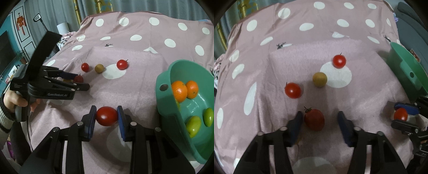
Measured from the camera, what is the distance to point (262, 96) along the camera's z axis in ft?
0.37

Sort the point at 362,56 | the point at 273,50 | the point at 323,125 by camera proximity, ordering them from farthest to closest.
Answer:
the point at 273,50 > the point at 362,56 > the point at 323,125

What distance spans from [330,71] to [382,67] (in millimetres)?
127

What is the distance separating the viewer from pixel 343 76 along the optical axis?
165 millimetres

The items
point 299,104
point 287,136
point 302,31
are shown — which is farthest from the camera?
point 302,31

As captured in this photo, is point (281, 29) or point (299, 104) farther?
point (281, 29)

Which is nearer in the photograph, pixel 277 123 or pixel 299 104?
pixel 277 123

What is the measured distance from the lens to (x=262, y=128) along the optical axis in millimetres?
89

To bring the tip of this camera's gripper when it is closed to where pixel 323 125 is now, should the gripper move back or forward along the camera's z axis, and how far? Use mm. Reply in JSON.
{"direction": "back", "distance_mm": 21}

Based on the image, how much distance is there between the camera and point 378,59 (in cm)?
15.8

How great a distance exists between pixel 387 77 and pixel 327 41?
17.3cm

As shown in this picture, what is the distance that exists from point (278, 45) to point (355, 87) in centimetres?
28.7

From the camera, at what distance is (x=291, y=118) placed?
0.12 meters

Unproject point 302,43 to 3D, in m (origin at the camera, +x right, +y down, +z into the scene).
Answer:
(-0.045, -0.120, 0.182)

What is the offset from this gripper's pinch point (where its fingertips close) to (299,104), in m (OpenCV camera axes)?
(-0.035, -0.013, 0.005)

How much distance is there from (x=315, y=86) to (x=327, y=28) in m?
0.32

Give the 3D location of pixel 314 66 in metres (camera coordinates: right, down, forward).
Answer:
(-0.014, -0.056, 0.177)

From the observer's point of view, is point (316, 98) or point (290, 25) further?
point (290, 25)

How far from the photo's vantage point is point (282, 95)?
0.14 meters

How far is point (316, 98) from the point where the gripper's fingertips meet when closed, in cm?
2.6

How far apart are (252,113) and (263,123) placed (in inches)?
1.24

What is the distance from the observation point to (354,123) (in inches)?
4.66

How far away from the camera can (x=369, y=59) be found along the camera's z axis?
169mm

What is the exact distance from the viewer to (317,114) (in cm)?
10.6

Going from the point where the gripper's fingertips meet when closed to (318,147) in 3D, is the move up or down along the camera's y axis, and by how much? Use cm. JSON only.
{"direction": "down", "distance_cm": 4.8}

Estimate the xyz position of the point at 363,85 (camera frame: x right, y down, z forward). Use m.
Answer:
(0.087, -0.011, 0.149)

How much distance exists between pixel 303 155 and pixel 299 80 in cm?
13.5
